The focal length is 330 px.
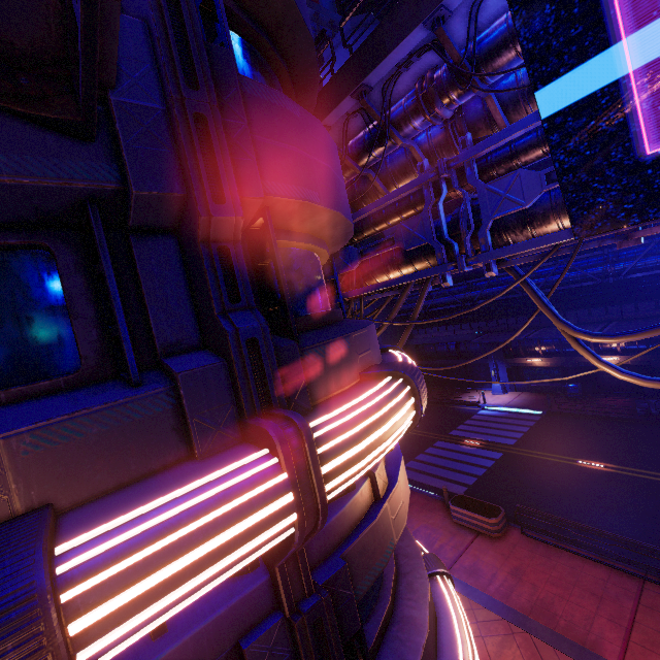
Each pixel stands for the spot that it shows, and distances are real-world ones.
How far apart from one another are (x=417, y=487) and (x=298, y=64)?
19.4 m

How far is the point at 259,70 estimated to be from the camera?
4.88 metres

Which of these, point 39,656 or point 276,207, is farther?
point 276,207

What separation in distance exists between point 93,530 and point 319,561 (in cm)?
252

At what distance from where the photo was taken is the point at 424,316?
3681 cm

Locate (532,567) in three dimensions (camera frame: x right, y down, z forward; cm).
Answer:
(722, 847, 1177)

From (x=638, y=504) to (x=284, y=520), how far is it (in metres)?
18.5

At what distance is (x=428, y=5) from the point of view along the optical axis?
5750mm

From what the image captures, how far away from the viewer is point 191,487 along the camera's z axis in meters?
2.24

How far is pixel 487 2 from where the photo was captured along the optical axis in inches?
231

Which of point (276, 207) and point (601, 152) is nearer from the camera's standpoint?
point (276, 207)

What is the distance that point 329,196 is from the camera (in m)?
4.53

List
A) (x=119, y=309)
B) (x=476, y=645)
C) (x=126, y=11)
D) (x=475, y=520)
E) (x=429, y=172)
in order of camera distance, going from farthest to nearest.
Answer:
1. (x=475, y=520)
2. (x=476, y=645)
3. (x=429, y=172)
4. (x=126, y=11)
5. (x=119, y=309)

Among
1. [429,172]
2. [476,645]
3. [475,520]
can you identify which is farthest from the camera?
[475,520]

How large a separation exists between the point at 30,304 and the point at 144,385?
1.21 meters

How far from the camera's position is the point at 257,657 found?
9.52 ft

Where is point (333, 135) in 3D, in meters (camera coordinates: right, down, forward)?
(0.10, -5.40, 9.17)

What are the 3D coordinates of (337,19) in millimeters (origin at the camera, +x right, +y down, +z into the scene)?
(985, -39601, 42031)

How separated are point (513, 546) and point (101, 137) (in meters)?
16.9

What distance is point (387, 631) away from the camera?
498cm

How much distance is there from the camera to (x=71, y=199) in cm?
265

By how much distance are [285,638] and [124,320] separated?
3.25 metres

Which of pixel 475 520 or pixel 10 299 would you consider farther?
pixel 475 520
